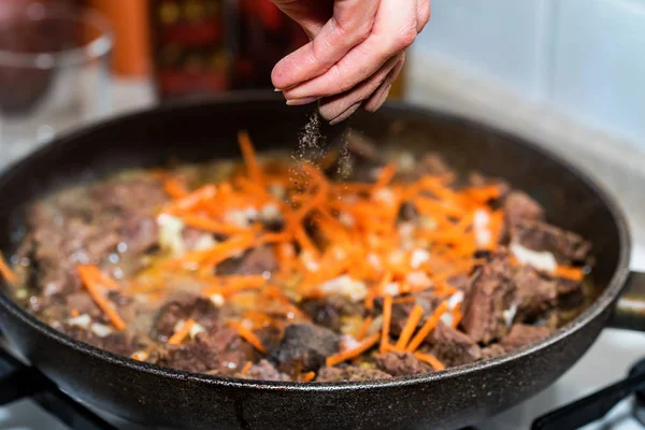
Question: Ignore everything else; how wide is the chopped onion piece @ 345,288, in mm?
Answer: 9

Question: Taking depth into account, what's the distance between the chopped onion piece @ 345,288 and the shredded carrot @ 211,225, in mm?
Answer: 70

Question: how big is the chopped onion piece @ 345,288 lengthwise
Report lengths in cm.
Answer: 2

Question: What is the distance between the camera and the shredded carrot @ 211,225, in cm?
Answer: 65

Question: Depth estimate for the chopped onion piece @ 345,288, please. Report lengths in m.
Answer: 0.62

